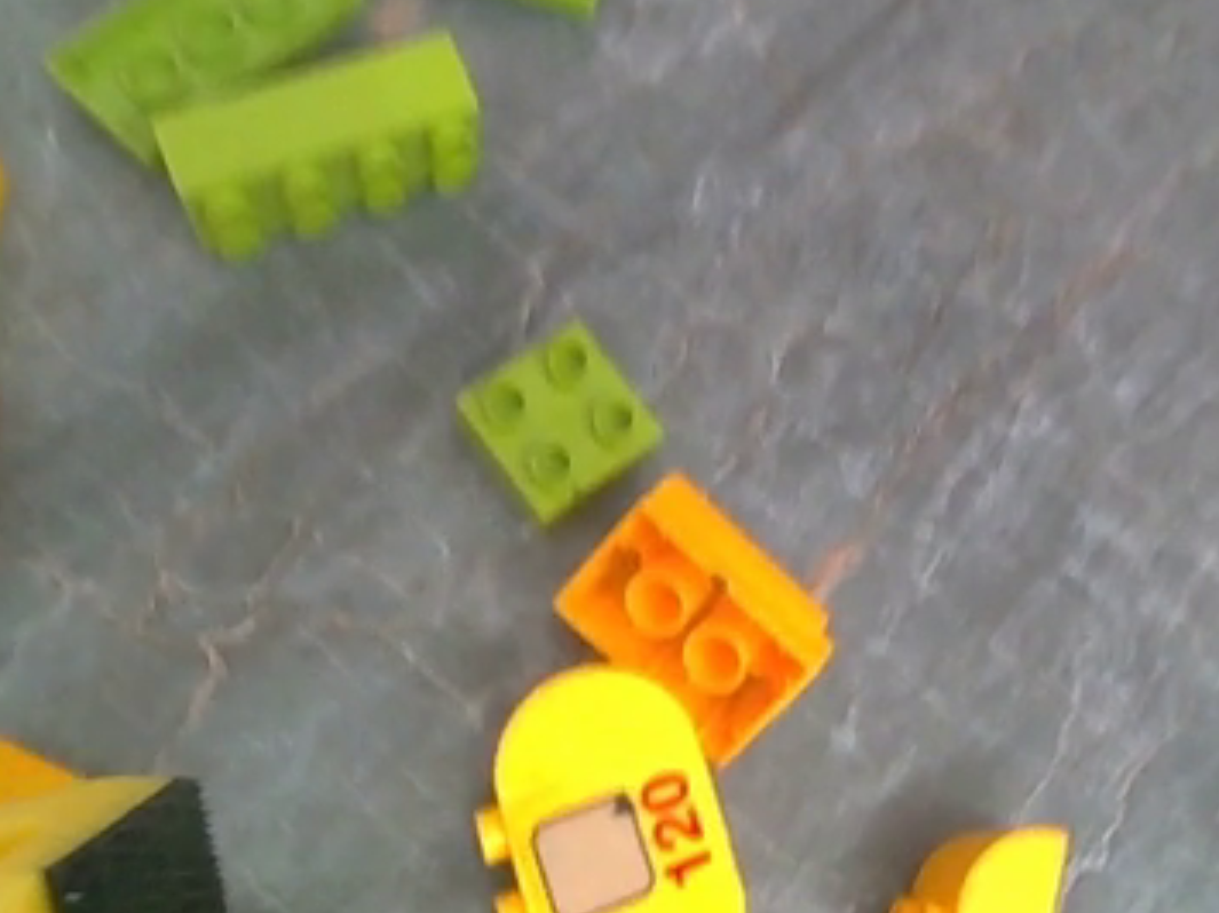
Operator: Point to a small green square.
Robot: (564, 420)
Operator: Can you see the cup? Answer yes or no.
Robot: No.
